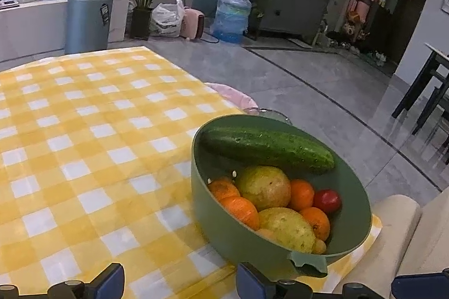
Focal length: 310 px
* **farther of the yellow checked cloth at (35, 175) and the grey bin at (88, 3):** grey bin
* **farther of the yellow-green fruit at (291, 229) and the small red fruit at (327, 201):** small red fruit
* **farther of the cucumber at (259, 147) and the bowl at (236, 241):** cucumber
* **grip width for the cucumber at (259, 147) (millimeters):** 37
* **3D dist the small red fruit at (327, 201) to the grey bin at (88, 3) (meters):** 1.490
